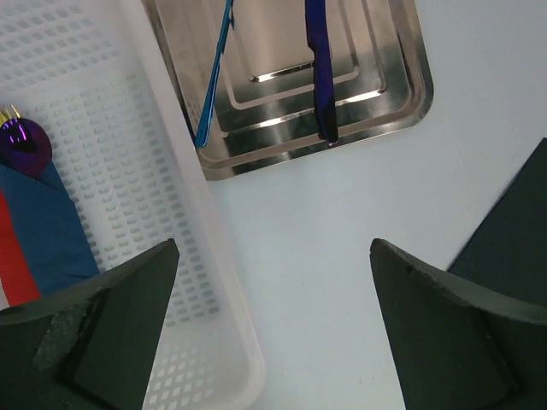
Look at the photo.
Give me the depth of the spot at pixel x=250, y=184.
341 mm.
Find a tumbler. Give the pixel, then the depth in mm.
No tumbler in view.
What distance separates the spot at pixel x=23, y=127 from the camera?
300 mm.
How far is the steel tray at pixel x=423, y=85 from me, looking through this camera?
333 mm.
